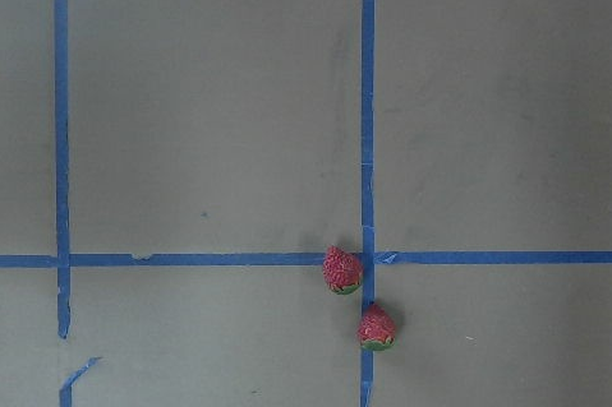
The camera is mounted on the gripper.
- Does the strawberry near <341, 267> measure less than 2 inches from side to side?
- Yes
- distance from camera to the strawberry near <341, 267>? Use inches. Reply in plain English.
- About 17.7 inches from the camera.
